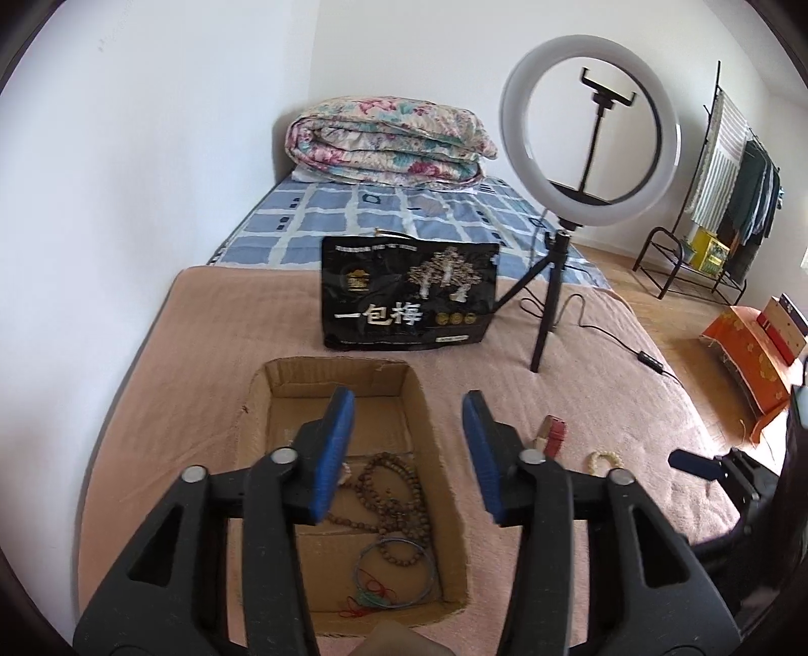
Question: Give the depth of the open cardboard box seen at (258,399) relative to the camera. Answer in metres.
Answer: The depth is 0.29 metres.

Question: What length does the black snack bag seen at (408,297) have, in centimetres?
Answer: Roughly 23 centimetres at its longest.

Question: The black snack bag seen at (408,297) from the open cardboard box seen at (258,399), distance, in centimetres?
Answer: Looks like 22 centimetres.

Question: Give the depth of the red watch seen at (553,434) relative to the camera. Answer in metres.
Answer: The camera is 0.29 metres from the red watch seen at (553,434).

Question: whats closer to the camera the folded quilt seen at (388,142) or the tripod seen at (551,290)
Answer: The tripod, it seems.

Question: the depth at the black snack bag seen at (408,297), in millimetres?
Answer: About 405 millimetres from the camera.

